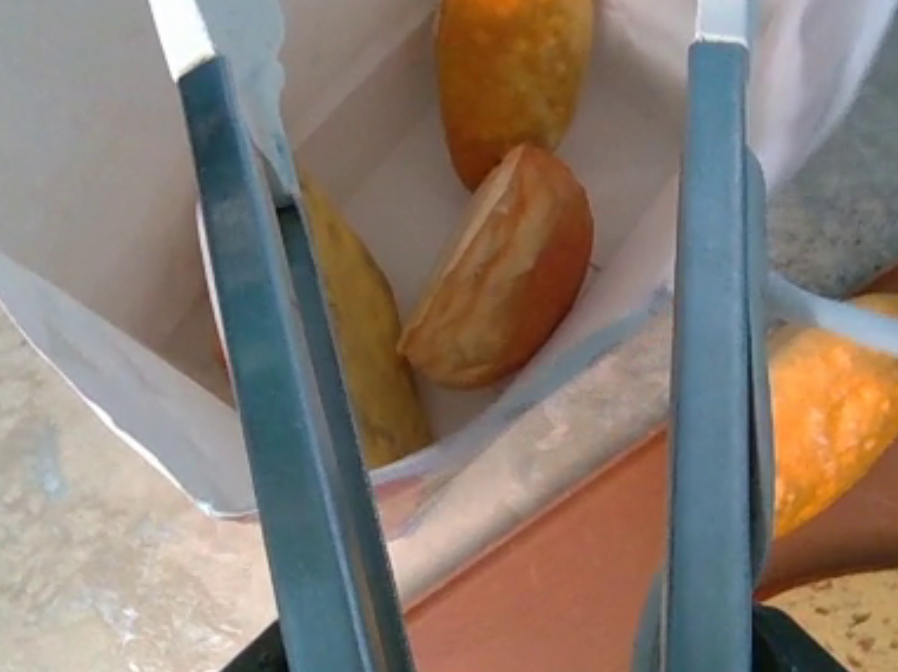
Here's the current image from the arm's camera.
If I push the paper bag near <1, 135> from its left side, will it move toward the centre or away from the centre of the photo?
toward the centre
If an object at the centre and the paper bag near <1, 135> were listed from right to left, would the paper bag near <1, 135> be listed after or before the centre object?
after
